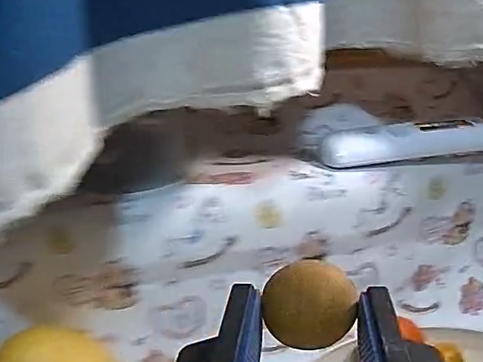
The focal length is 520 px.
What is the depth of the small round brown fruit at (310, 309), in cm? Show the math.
Physical size: about 2.2 cm
Opposite edges: (310, 259), (310, 349)
Size in the image = 349 - 259 = 90 px
Distance = focal length * physical size / size in the image = 520 * 2.2 / 90 = 12.7 cm
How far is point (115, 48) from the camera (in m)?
0.253
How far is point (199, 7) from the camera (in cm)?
25.0
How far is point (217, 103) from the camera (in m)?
0.261
